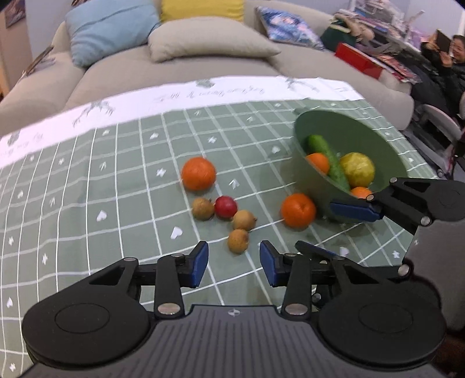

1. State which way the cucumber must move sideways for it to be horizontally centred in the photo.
left
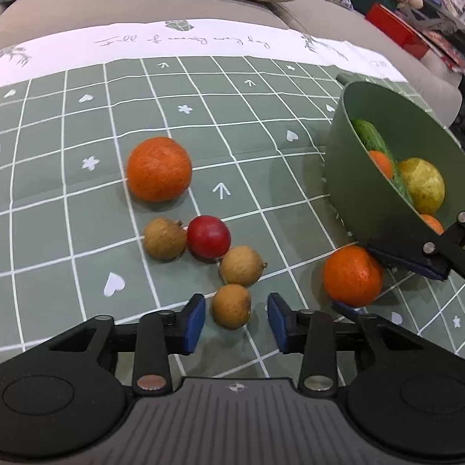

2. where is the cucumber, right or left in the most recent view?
right
